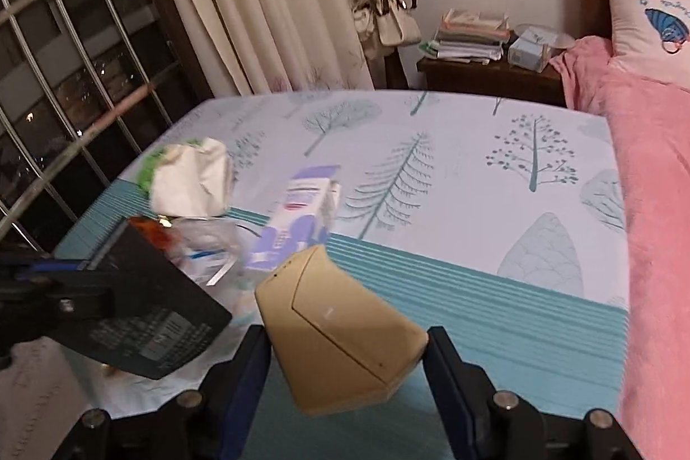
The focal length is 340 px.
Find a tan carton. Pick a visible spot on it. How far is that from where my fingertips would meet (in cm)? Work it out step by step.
Where the fingertips would meet: at (349, 337), depth ≈ 12.9 cm
Tan carton: at (340, 334), depth ≈ 10.7 cm
Forward = object depth − fingertip depth = 10.7 − 12.9 = -2.2 cm
Right of the fingertips ≈ -0.3 cm
Down from the fingertips ≈ -0.7 cm
Distance = √(forward² + right² + down²) = √((-2.2)² + (-0.3)² + (-0.7)²) = 2.3 cm
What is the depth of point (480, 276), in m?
0.20
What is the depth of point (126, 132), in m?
0.67
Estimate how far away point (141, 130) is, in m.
0.70
